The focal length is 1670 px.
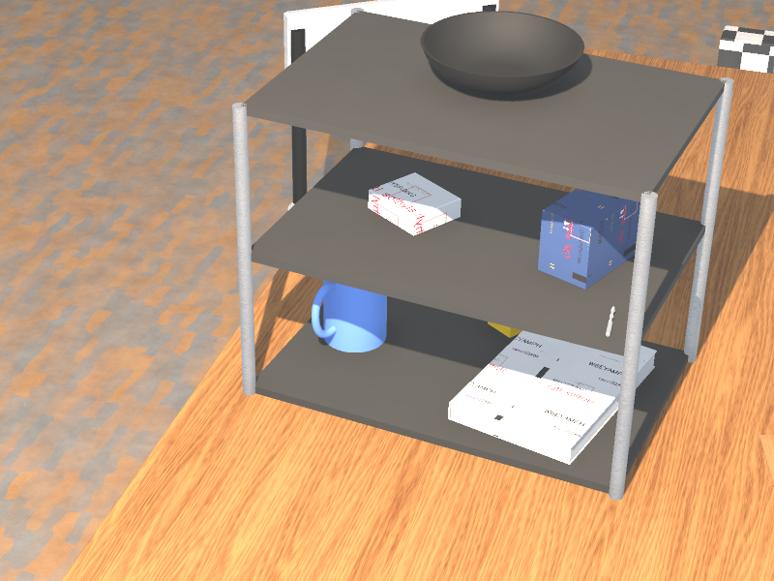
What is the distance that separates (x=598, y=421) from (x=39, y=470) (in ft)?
5.32

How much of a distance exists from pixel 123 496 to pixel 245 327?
25.1 centimetres

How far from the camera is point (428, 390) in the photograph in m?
2.03

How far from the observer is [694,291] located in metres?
2.05

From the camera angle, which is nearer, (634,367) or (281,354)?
(634,367)

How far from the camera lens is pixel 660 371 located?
206.8 cm

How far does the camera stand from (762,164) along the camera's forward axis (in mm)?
2567

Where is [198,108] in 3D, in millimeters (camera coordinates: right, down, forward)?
(-523, -504, 4648)

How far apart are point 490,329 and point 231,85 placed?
2.77 m

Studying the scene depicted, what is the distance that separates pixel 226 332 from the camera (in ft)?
12.12

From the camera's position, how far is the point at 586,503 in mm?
1865

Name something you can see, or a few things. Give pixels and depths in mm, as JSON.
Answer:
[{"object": "bowl", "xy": [501, 51], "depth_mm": 1942}]

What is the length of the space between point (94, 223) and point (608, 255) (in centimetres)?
241.5

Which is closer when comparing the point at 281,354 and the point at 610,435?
the point at 610,435

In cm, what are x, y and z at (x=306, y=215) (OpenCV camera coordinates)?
(-9.7, -9.0, 200.8)

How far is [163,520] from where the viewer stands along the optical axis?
71.96 inches

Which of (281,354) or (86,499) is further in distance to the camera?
(86,499)

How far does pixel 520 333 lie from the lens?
82.39 inches
